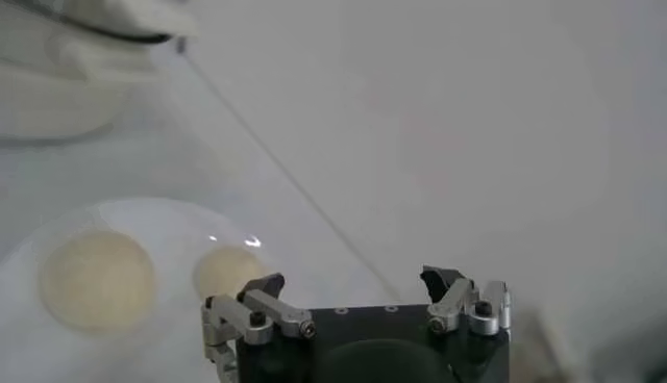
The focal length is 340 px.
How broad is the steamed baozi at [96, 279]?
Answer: 3.6 inches
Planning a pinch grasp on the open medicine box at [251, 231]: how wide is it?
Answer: Not in frame
